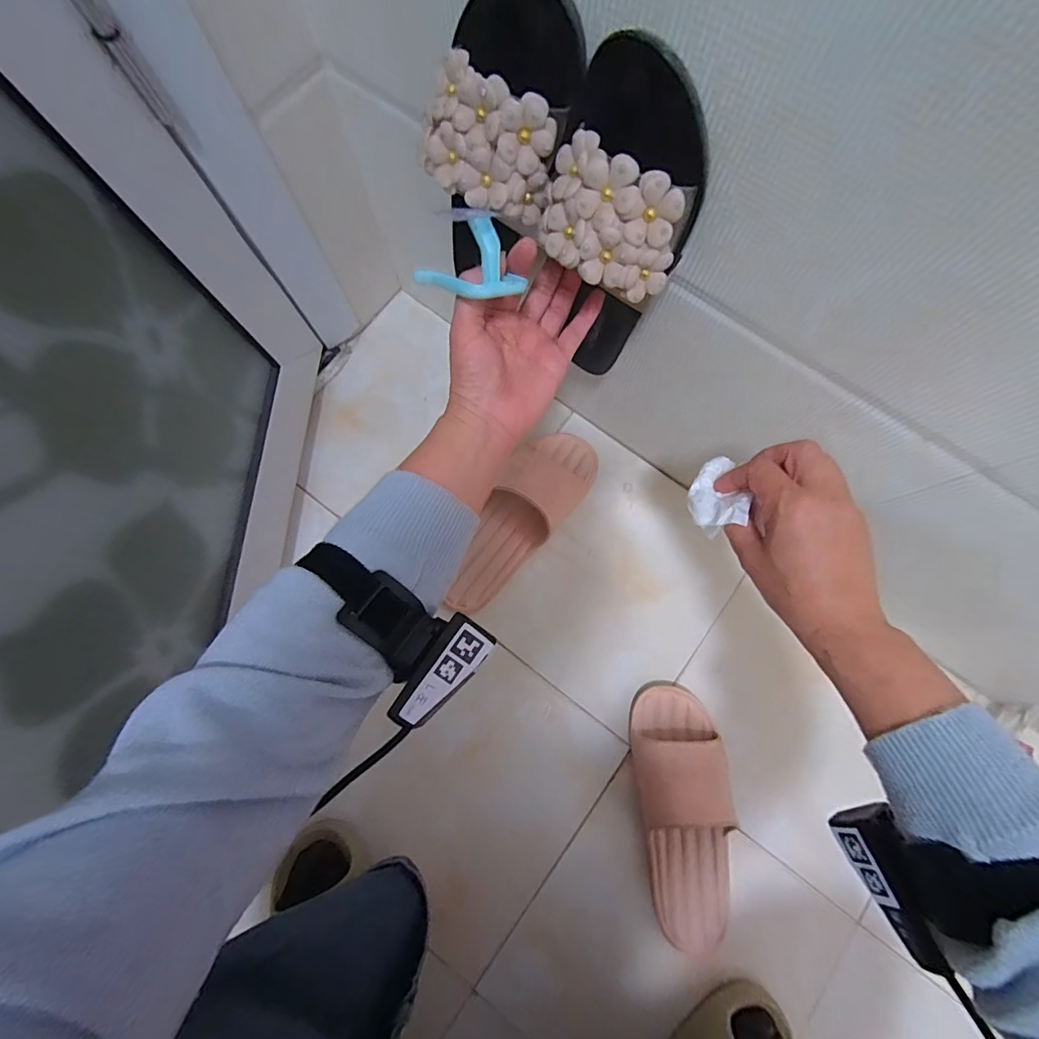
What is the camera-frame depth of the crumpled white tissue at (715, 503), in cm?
34.5
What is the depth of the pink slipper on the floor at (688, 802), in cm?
50.0
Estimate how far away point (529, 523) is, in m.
0.54
